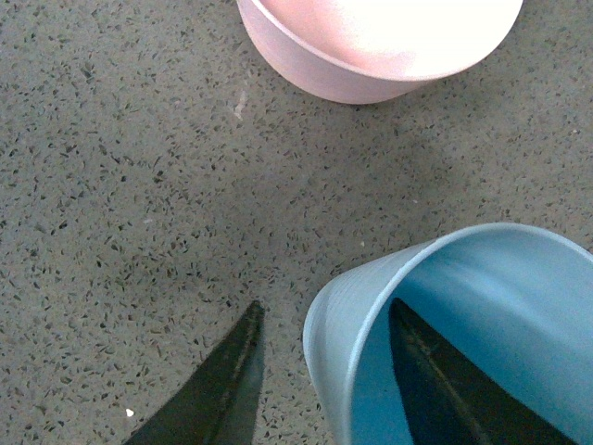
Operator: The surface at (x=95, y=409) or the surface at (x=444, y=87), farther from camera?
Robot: The surface at (x=444, y=87).
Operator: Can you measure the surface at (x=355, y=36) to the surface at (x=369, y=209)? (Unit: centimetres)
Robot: ~8.3 centimetres.
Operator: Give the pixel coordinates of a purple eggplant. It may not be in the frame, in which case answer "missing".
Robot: missing
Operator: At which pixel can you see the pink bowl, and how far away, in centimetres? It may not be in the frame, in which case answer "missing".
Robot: (x=371, y=37), 17.4 centimetres
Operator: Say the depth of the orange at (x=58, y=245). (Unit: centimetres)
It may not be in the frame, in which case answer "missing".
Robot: missing
